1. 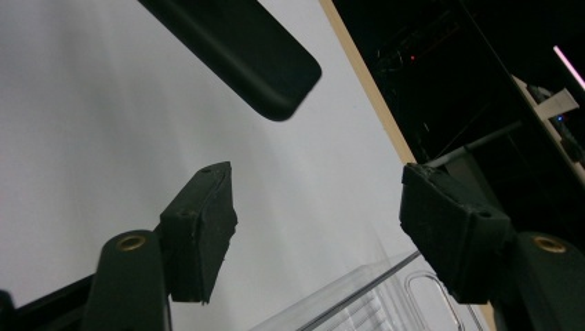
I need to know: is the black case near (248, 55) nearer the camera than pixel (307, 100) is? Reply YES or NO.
YES
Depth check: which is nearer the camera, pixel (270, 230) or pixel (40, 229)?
pixel (40, 229)
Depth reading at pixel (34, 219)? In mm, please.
148mm
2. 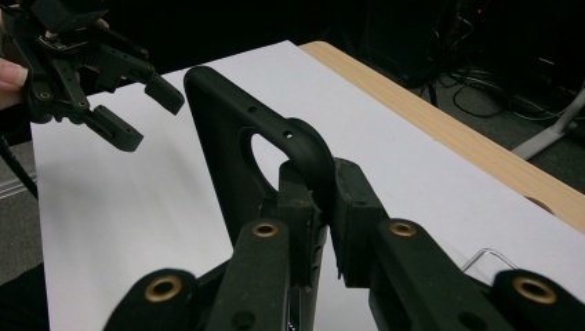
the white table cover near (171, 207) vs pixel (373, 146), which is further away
pixel (373, 146)
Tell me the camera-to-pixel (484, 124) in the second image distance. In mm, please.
1461mm
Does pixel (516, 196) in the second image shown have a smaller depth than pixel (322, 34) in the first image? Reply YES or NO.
YES
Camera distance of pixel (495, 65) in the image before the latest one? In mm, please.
931mm
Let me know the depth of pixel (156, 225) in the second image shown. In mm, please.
340mm
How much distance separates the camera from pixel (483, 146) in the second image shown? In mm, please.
462mm
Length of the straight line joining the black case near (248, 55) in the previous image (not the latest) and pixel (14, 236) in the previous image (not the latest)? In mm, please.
140mm
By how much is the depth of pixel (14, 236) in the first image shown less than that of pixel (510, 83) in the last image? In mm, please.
1486mm
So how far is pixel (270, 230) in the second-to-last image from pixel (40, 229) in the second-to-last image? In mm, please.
140mm
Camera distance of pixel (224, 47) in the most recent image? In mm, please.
1284mm
